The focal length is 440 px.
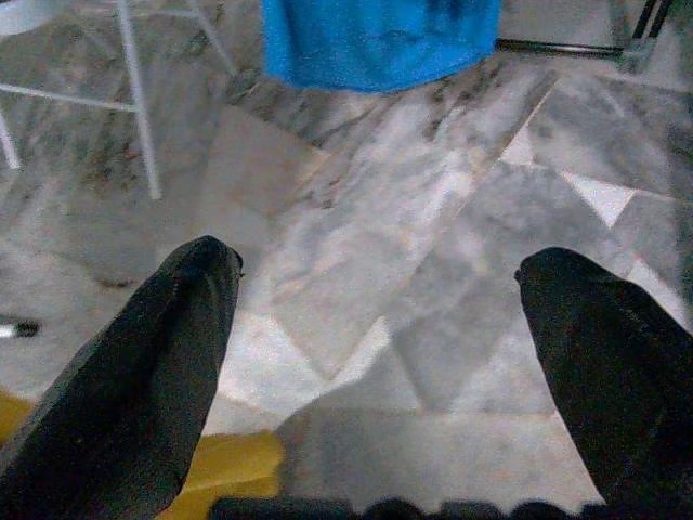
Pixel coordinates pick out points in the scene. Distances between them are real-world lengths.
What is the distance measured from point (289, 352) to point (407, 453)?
240 mm

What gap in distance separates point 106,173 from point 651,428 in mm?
1082

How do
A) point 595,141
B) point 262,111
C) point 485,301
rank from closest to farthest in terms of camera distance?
point 485,301, point 595,141, point 262,111

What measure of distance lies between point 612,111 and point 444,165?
366mm

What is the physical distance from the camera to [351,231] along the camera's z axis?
0.823 meters

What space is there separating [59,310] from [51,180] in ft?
1.086

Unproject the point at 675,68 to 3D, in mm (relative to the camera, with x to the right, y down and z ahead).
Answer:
(687, -391, 929)

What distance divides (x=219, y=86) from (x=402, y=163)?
1.671ft

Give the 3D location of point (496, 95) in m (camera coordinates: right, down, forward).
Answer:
(0.319, -0.343, 0.948)

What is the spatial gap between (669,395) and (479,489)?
0.638 meters

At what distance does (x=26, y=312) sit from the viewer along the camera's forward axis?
2.688ft

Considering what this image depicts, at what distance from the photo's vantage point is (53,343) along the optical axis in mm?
785

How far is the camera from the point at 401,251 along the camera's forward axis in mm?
792

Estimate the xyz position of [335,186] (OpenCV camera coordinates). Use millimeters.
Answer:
(-28, -135, 877)

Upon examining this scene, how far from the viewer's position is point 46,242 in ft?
2.906

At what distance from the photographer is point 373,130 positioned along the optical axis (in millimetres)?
938

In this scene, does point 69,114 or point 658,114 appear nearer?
point 658,114

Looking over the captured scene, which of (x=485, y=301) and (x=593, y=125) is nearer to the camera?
(x=485, y=301)

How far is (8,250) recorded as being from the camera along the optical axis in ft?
2.909

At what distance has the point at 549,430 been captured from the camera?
630mm

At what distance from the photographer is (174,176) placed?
3.056 ft

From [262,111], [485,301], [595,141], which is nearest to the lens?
[485,301]
